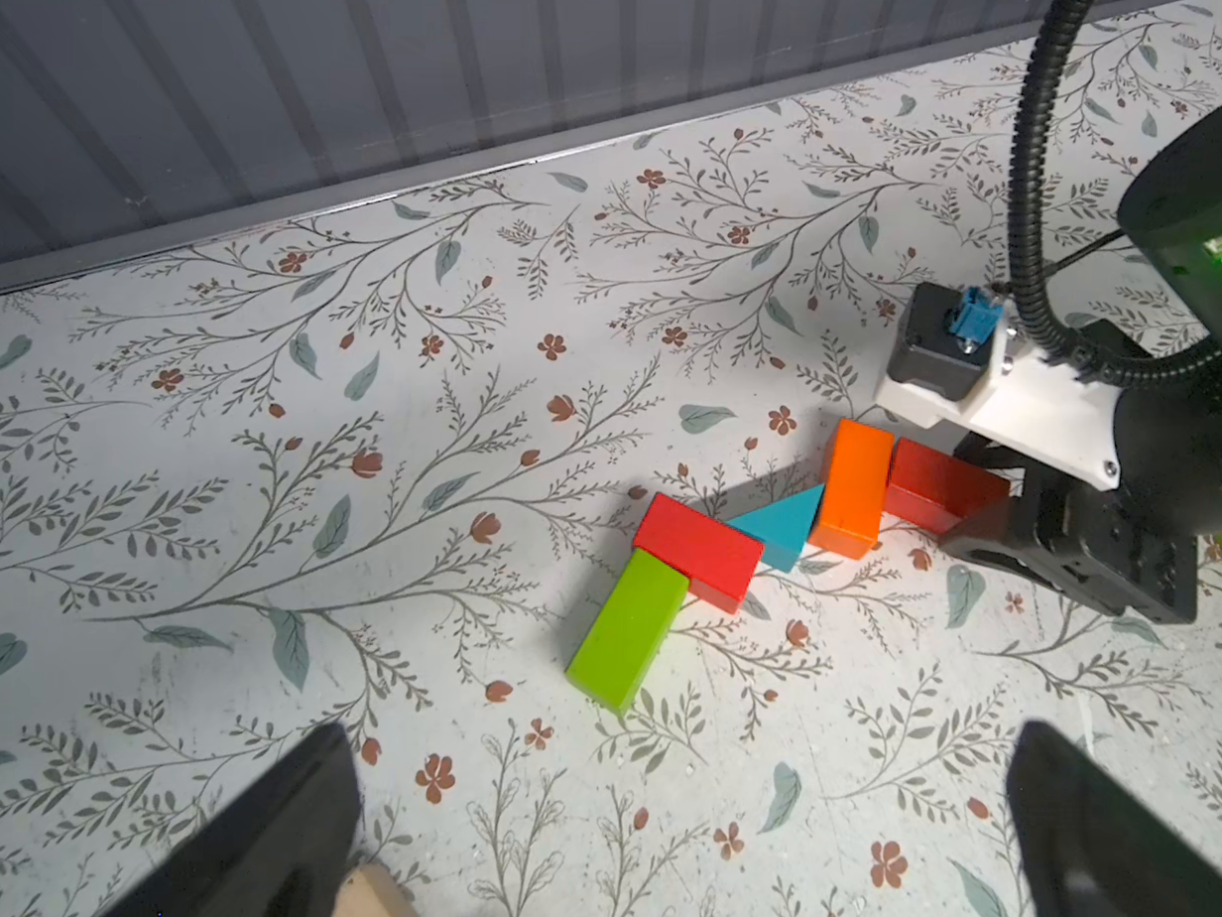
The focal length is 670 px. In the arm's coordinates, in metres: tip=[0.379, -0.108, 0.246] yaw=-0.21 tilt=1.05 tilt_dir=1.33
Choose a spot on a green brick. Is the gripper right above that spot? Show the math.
Green brick: pixel (610, 664)
Spot straight below the gripper: (651, 814)
Offset right in the picture ≈ -0.019 m
Offset up in the picture ≈ 0.051 m
Picture right, in the arm's axes = (cos(yaw), sin(yaw)) = (cos(-0.21), sin(-0.21)) = (0.978, -0.208)
Picture up, in the arm's axes = (-sin(yaw), cos(yaw)) = (0.208, 0.978)
Move = offset right × picture right + offset up × picture up = -0.019 × (0.978, -0.208) + 0.051 × (0.208, 0.978) = (-0.008, 0.054) m
Target = tip + move = (0.379, -0.108) + (-0.008, 0.054) = (0.371, -0.054) m
Length of the move = √((-0.008)² + 0.054²) = 0.055 m
Lined up (within 0.02 m)? 0.055 ≥ 0.02, so no
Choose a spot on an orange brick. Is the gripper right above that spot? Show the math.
Orange brick: pixel (861, 445)
Spot straight below the gripper: (651, 814)
Offset right in the picture ≈ 0.107 m
Offset up in the picture ≈ 0.152 m
Picture right, in the arm's axes = (cos(yaw), sin(yaw)) = (cos(-0.21), sin(-0.21)) = (0.978, -0.208)
Picture up, in the arm's axes = (-sin(yaw), cos(yaw)) = (0.208, 0.978)
Move = offset right × picture right + offset up × picture up = 0.107 × (0.978, -0.208) + 0.152 × (0.208, 0.978) = (0.136, 0.126) m
Target = tip + move = (0.379, -0.108) + (0.136, 0.126) = (0.515, 0.018) m
Length of the move = √(0.136² + 0.126²) = 0.185 m
Lined up (within 0.02 m)? 0.185 ≥ 0.02, so no
